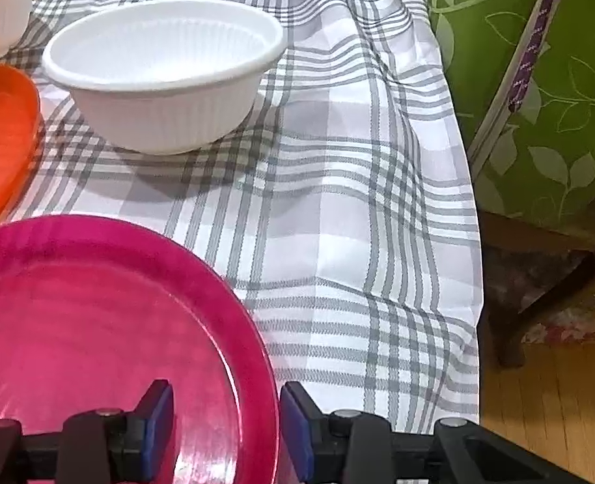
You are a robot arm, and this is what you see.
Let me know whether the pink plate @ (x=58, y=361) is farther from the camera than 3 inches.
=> Yes.
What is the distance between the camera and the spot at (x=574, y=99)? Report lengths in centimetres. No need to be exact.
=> 35 centimetres.
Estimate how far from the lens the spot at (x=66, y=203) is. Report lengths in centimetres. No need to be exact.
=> 24 centimetres.
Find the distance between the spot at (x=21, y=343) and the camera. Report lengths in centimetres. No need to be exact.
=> 17 centimetres.
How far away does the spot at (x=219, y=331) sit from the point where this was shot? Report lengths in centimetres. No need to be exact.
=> 17 centimetres.
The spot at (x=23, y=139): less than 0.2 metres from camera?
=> No.
